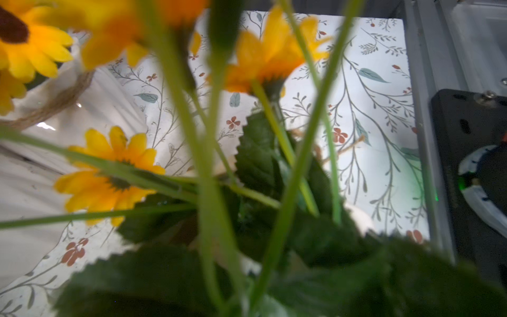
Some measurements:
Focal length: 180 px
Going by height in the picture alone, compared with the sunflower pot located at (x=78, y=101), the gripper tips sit lower.
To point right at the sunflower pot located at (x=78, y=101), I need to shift 116 mm left and 66 mm up.
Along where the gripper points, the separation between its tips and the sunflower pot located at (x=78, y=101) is 59 mm.
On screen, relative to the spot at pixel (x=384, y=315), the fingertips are higher.
